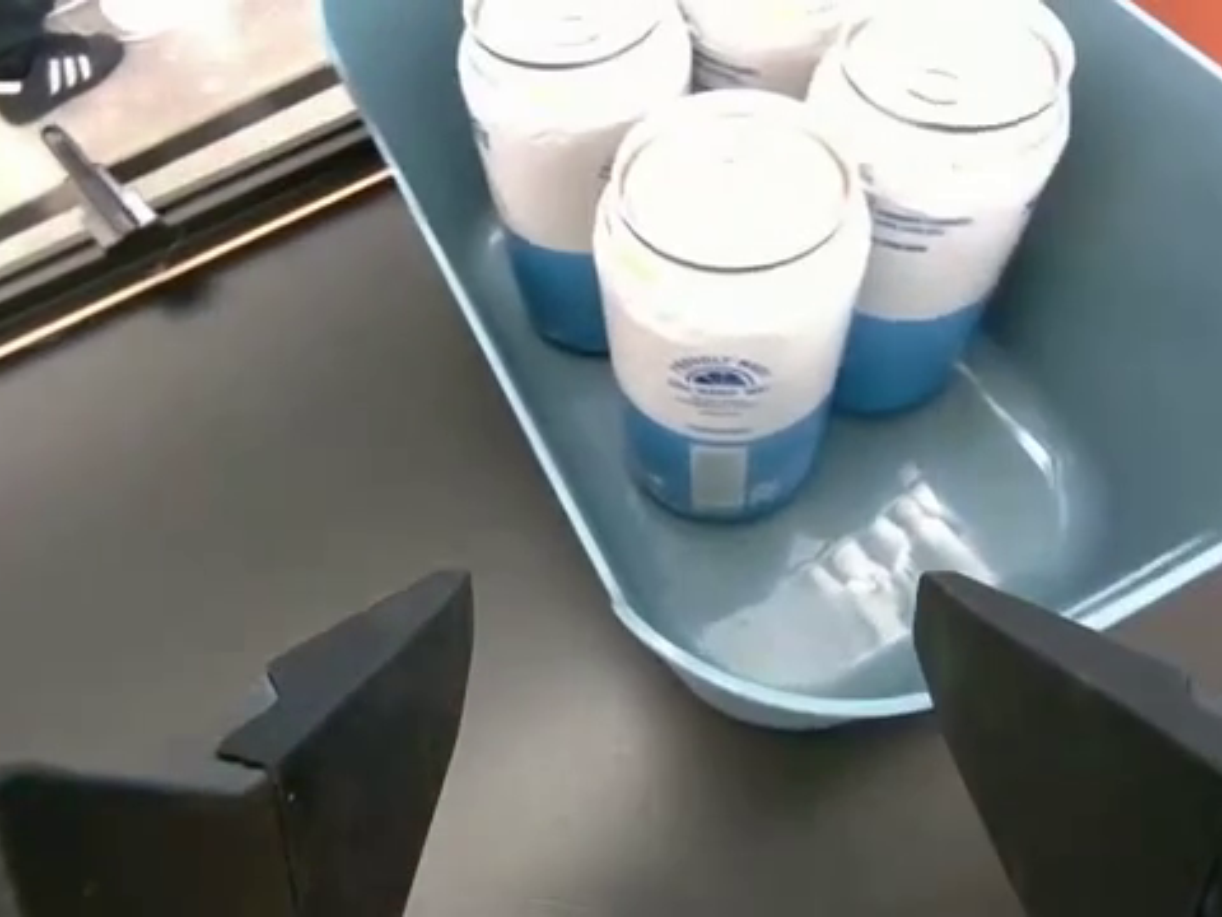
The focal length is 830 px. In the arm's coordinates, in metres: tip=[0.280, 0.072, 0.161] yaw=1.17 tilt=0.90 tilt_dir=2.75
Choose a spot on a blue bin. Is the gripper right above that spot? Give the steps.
Blue bin: at (1185, 393)
Going straight down, the gripper lands at: (661, 811)
Offset right in the picture ≈ 0.145 m
Offset up in the picture ≈ 0.096 m
Picture right, in the arm's axes = (cos(yaw), sin(yaw)) = (cos(1.17), sin(1.17)) = (0.390, 0.921)
Picture up, in the arm's axes = (-sin(yaw), cos(yaw)) = (-0.921, 0.390)
Move = offset right * picture right + offset up * picture up = 0.145 * (0.390, 0.921) + 0.096 * (-0.921, 0.390) = (-0.032, 0.171) m
New position = tip + move = (0.280, 0.072) + (-0.032, 0.171) = (0.248, 0.243) m
Length of the move = sqrt((-0.032)^2 + 0.171^2) = 0.174 m
Lined up (within 0.02 m)? 0.174 >= 0.02, so no
